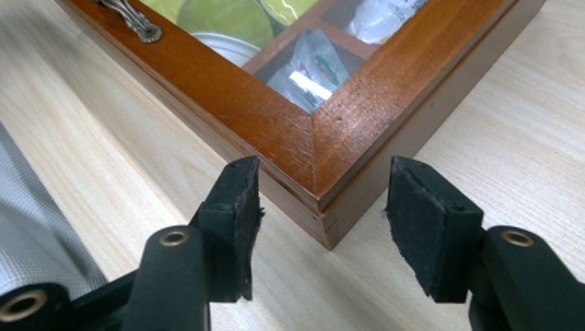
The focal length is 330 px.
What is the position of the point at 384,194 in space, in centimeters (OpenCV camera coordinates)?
(4.4, 1.4, 15.6)

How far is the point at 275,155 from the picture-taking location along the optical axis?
0.106 metres

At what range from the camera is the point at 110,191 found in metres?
0.184

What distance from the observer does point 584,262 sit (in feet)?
0.432

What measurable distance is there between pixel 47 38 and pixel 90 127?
0.112m

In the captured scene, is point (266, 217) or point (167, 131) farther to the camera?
point (167, 131)

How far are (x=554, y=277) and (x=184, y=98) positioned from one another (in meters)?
0.124

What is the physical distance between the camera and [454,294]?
7.6cm

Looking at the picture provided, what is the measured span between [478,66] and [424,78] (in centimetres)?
6.2

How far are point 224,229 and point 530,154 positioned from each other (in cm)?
15.6

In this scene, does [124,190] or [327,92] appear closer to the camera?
[327,92]

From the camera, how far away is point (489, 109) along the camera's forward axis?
16.9cm

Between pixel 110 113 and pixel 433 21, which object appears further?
pixel 110 113

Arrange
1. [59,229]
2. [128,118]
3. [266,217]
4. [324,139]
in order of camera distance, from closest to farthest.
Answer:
[324,139] → [266,217] → [128,118] → [59,229]

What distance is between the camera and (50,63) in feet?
0.792

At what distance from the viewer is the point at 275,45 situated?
0.140 metres

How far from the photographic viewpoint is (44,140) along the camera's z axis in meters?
0.209

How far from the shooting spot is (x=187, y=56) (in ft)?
0.432

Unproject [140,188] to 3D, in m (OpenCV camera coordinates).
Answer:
(-0.084, 0.013, 0.182)

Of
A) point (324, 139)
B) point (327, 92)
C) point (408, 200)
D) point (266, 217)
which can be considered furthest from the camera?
point (266, 217)

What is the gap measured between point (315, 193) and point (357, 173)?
0.018 m

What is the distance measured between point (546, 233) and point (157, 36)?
187 mm

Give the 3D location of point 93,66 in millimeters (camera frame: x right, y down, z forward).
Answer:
(-143, -71, 233)
